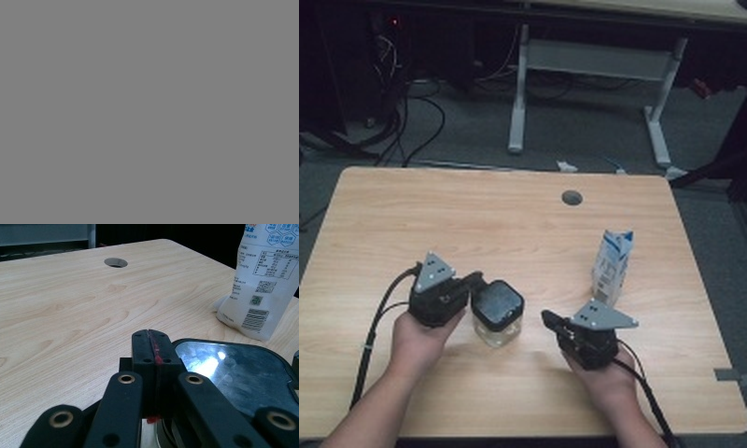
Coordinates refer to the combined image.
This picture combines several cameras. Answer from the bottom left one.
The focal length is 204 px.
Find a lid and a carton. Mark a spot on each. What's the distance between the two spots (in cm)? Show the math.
Lid: at (233, 374), depth ≈ 10.1 cm
Carton: at (267, 275), depth ≈ 24.0 cm
Difference across the image ≈ 14.6 cm
Depth difference = 24.0 − 10.1 = 13.9 cm
Distance = √(difference across the image² + depth difference²) = √(14.6² + 13.9²) = 20.2 cm
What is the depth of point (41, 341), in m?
0.24
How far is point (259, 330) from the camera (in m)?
0.28
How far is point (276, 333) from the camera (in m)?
0.31
